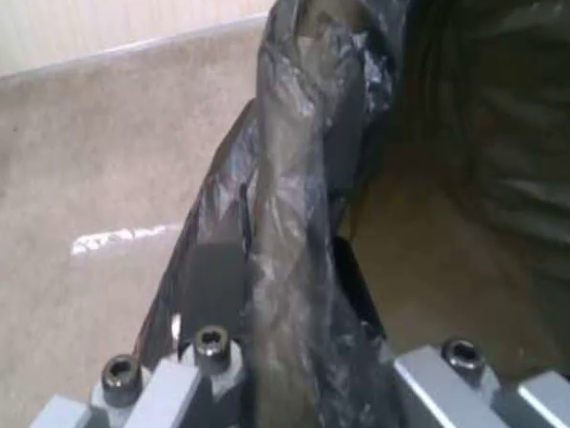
> Is the gap between the camera and the point at (77, 308) smaller than 10 in? Yes or no?
No.
> What's the camera's distance to the point at (100, 106)? (in inches)
35.5 in.
> Give the depth of the point at (48, 103) relative to the camera. (in inches)
Approximately 36.0 in.
> What's the depth of the point at (9, 229) in this frame? (in inches)
Approximately 27.7 in.
> Which one is more distant from the lens: the point at (209, 137) or the point at (81, 219)?
The point at (209, 137), I'd say.
> Depth reading at the point at (79, 130)? (in inches)
It's 33.8 in away.
> What distance separates the point at (77, 308) from the point at (209, 137)? (in inches)
Estimated: 12.9 in.
